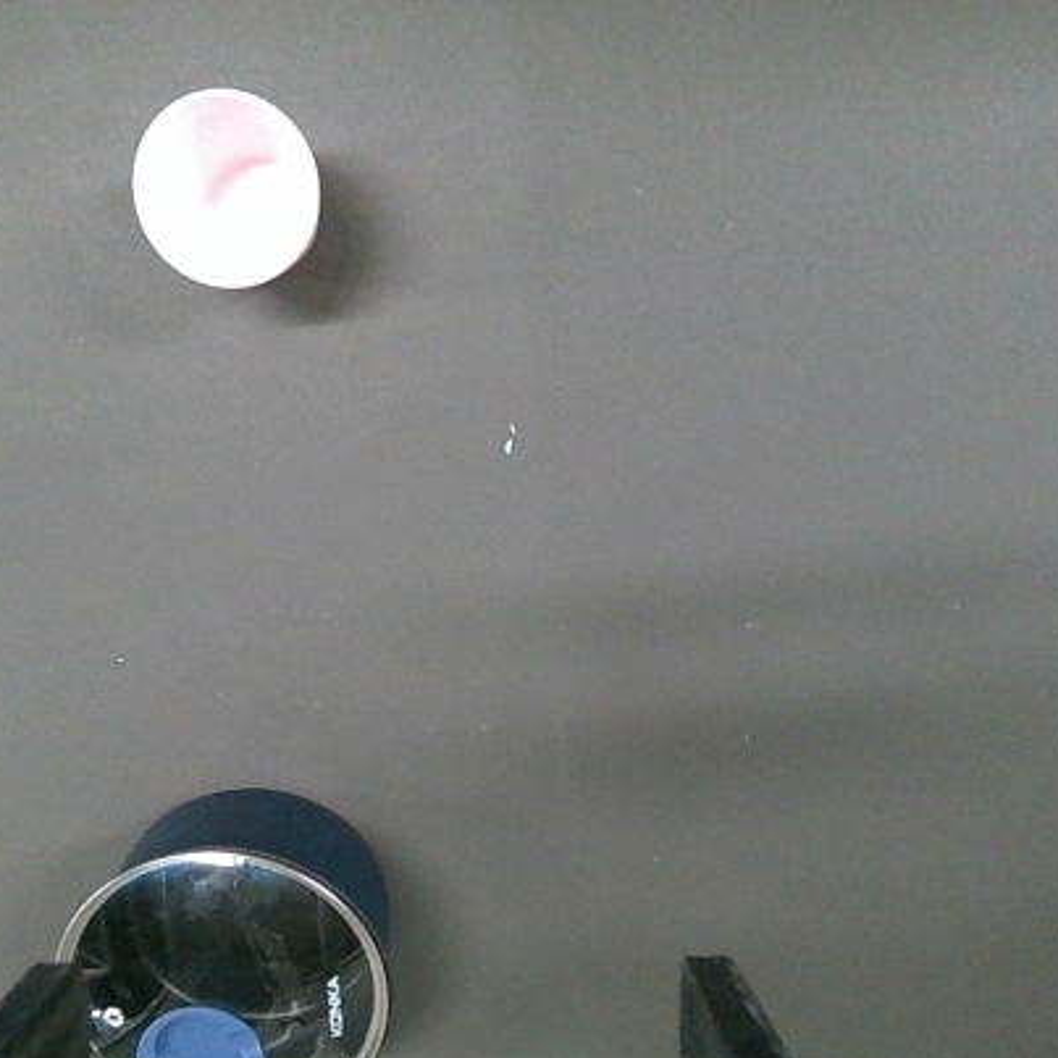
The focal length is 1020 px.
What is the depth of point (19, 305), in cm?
50.4
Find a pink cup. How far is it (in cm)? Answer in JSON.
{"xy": [227, 192], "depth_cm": 46.8}
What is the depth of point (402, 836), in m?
0.589
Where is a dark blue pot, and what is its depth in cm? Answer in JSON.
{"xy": [240, 959], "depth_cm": 51.8}
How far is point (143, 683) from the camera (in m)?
0.561
